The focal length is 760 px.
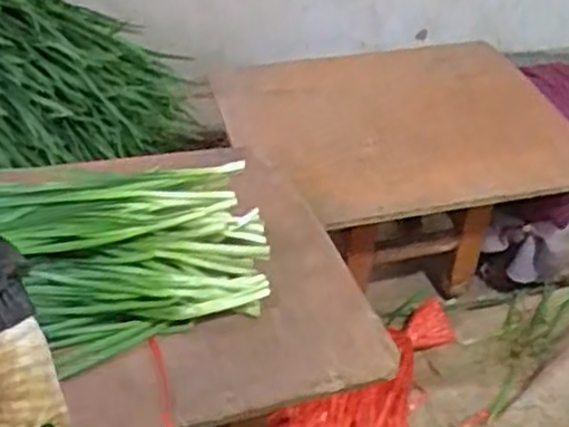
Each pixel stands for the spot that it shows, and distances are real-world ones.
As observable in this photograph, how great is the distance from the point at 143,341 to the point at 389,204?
36.4cm

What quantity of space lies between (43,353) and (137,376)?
16.7cm

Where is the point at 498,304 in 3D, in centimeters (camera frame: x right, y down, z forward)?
(32.2, 13.8, 113.7)

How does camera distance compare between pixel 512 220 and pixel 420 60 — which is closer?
pixel 512 220

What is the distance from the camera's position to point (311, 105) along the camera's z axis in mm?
1042

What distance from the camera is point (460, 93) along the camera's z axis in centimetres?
110.5

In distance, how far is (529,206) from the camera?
101.2 cm

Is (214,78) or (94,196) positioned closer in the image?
(94,196)

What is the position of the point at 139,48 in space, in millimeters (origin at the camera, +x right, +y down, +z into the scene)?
(-192, -219, 1013)

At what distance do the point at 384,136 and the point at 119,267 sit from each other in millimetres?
464

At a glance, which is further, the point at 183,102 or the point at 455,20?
the point at 455,20

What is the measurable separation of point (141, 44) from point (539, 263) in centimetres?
66.4

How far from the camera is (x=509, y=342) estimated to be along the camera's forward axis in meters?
1.090

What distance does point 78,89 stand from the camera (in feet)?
2.924

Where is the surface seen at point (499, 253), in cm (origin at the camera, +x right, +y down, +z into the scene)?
(32.8, 6.1, 115.1)

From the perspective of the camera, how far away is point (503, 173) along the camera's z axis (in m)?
0.958

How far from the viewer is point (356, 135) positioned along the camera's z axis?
3.250 ft

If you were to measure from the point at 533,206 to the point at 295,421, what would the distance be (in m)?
0.430

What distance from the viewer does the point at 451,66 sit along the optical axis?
115.0 centimetres

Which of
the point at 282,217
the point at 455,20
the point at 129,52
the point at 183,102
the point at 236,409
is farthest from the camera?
the point at 455,20

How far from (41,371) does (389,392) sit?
0.580m

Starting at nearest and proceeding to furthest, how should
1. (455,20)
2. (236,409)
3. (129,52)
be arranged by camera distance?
(236,409) < (129,52) < (455,20)

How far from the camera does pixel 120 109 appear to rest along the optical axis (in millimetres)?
931
